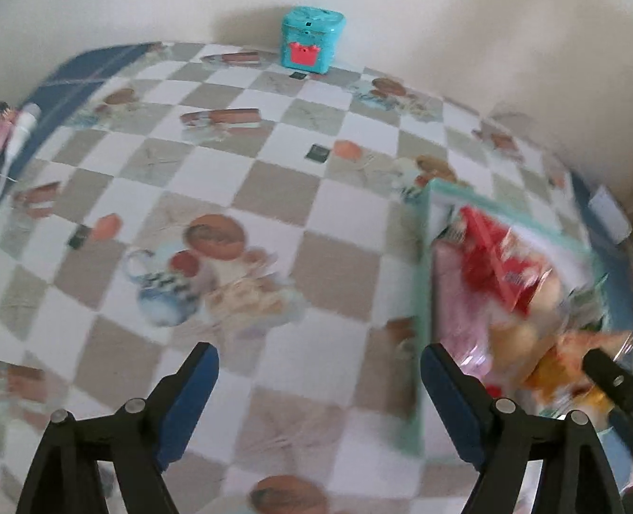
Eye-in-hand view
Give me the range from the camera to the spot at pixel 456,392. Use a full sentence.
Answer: From where the picture was taken, the spot at pixel 456,392 is about 7.5 centimeters away.
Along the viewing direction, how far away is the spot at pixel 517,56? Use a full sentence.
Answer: The camera is separated from the spot at pixel 517,56 by 29.0 centimeters.
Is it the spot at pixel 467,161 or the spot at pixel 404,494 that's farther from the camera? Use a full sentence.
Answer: Of the spot at pixel 467,161 and the spot at pixel 404,494, the more distant from the viewpoint is the spot at pixel 467,161.
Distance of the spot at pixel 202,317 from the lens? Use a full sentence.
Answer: In this image, the depth of the spot at pixel 202,317 is roughly 18.9 centimeters.
